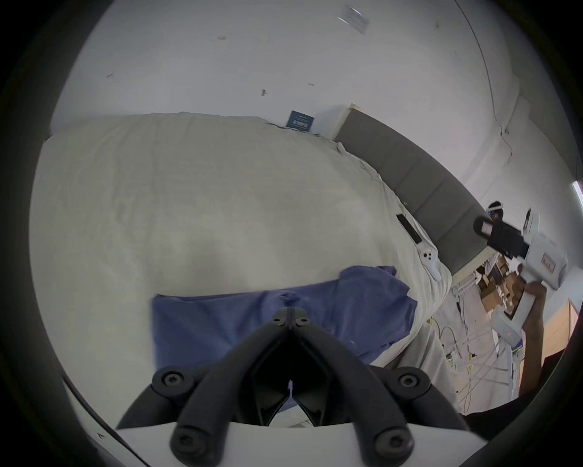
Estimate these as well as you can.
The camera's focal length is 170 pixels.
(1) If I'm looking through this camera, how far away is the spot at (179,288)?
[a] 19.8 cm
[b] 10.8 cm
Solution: a
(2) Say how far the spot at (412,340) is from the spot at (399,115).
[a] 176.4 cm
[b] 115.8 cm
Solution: a
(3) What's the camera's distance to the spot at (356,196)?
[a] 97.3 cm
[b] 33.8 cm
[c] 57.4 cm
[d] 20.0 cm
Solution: c
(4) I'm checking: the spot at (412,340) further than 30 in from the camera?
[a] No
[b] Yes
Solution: a
